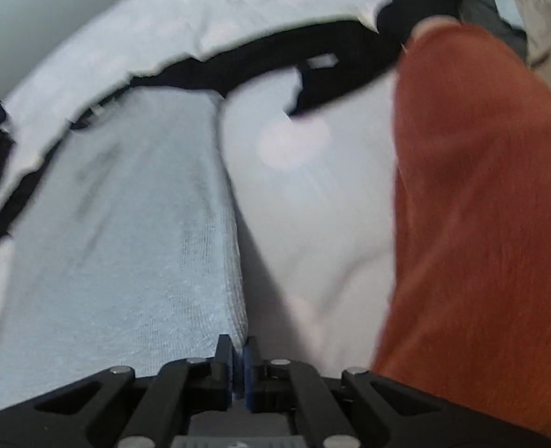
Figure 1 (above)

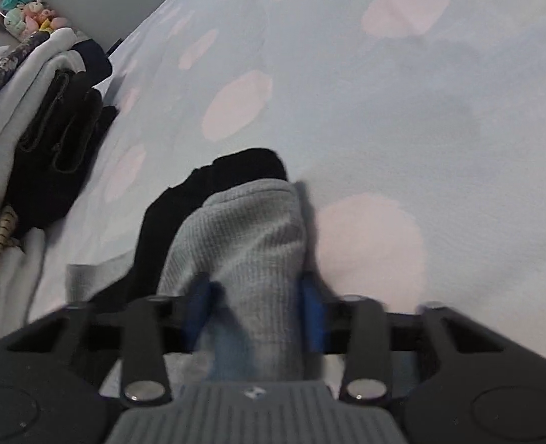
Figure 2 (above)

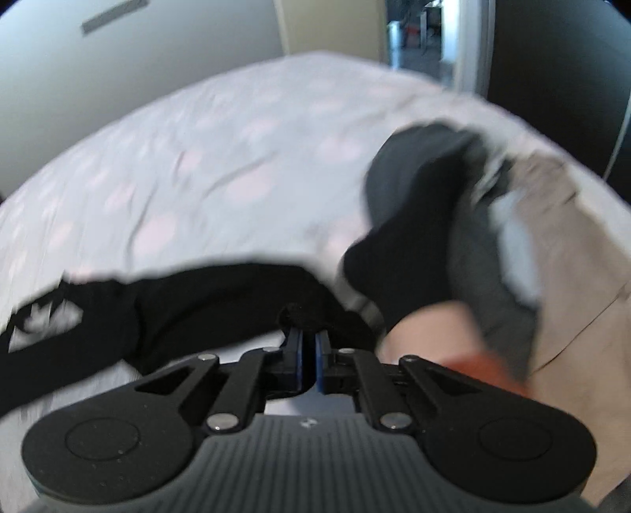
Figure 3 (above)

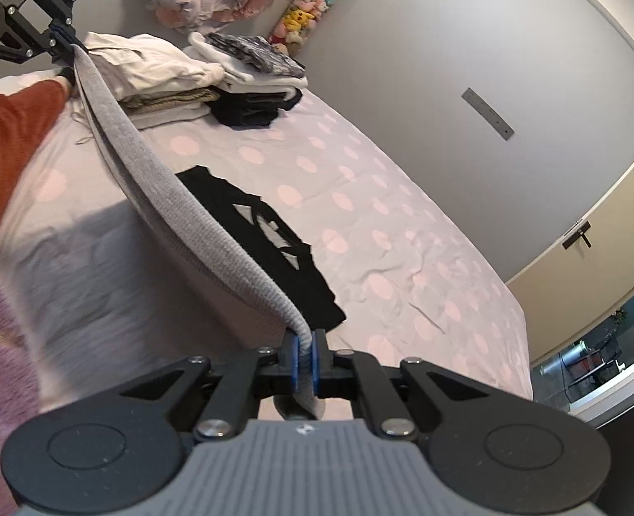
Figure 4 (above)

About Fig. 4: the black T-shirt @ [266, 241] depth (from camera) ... 58.7 centimeters.
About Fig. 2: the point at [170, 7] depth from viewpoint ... 76.2 centimeters.
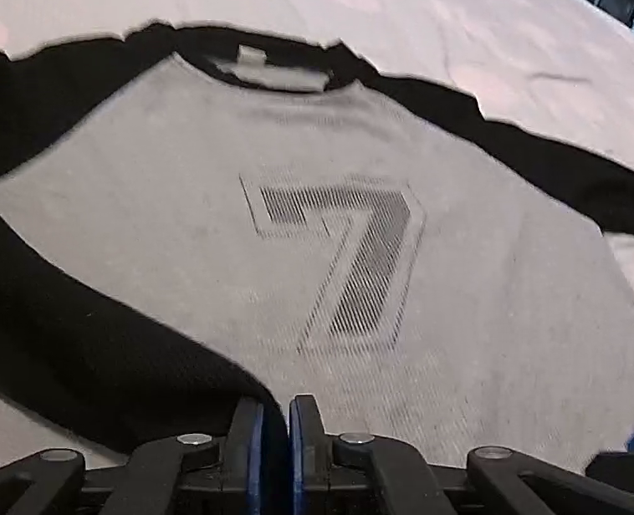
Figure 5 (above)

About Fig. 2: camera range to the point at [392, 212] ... 15.1 centimeters.
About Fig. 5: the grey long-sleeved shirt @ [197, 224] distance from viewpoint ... 29.5 centimeters.
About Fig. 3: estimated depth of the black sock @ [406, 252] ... 26.8 centimeters.
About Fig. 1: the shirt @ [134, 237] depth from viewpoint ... 34.3 centimeters.
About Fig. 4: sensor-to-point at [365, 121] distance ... 216.5 centimeters.
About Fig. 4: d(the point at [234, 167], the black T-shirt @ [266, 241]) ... 23.3 centimeters.
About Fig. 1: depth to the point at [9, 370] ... 30.6 centimeters.
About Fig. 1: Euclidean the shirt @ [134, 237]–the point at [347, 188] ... 21.6 centimeters.
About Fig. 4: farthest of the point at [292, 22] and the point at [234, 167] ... The point at [292, 22].
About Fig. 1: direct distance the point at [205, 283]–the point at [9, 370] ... 29.5 centimeters.
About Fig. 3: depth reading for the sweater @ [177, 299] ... 29.1 centimeters.
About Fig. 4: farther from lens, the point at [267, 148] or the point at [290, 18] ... The point at [290, 18].
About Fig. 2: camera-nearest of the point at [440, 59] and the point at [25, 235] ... The point at [440, 59].
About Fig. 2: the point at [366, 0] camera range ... 24.9 centimeters.
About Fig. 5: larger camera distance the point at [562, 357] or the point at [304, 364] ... The point at [562, 357].
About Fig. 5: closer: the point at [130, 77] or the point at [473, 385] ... The point at [473, 385].
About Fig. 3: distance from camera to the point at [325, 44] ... 158.8 centimeters.
